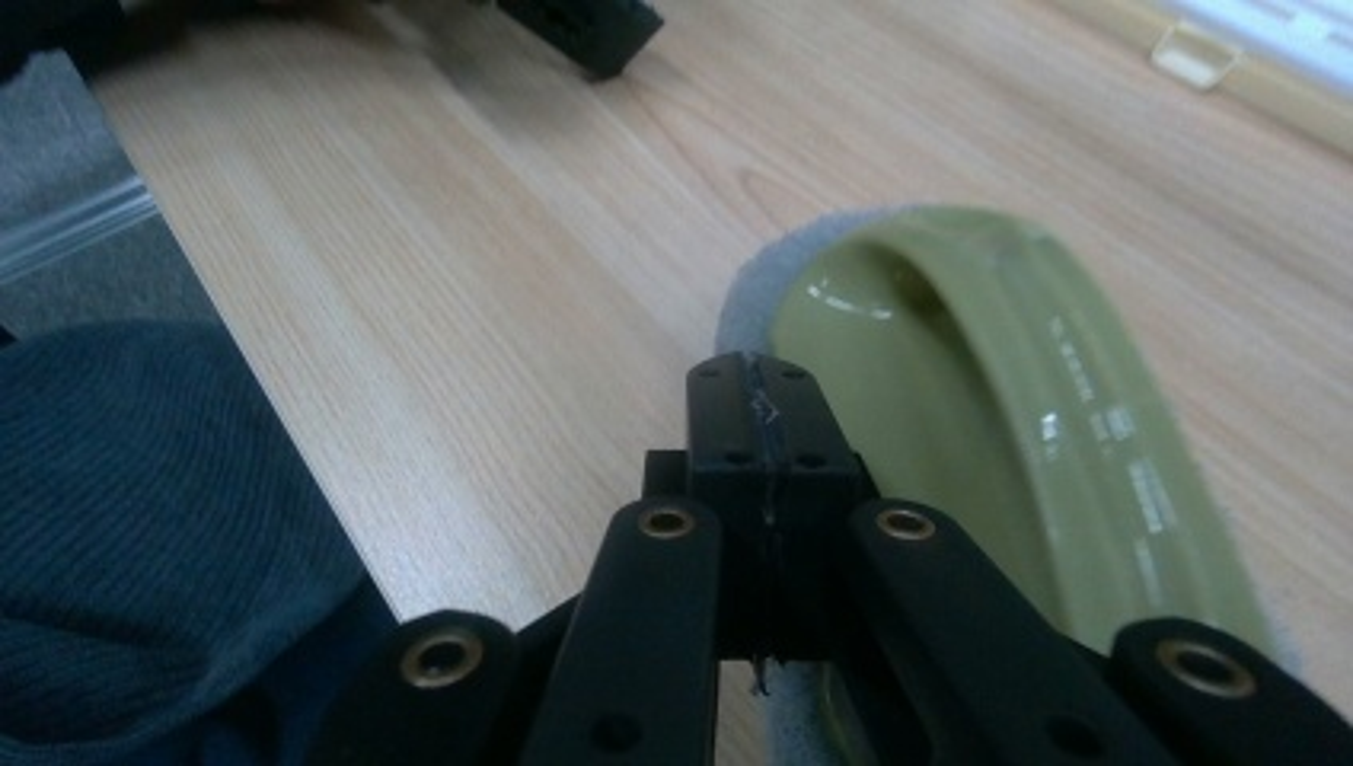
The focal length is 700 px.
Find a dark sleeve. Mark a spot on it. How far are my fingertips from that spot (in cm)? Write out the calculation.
Where the fingertips would meet: pixel (730, 422), depth ≈ 11.2 cm
Dark sleeve: pixel (142, 515), depth ≈ 17.8 cm
Forward = object depth - fingertip depth = 17.8 - 11.2 = 6.6 cm
Right of the fingertips ≈ -14.6 cm
Down from the fingertips ≈ 2.8 cm
Total distance = sqrt(forward^2 + right^2 + down^2) = sqrt(6.6^2 + (-14.6)^2 + 2.8^2) = 16.3 cm
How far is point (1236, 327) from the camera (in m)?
0.155
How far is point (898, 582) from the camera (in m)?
0.064
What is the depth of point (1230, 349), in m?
0.153
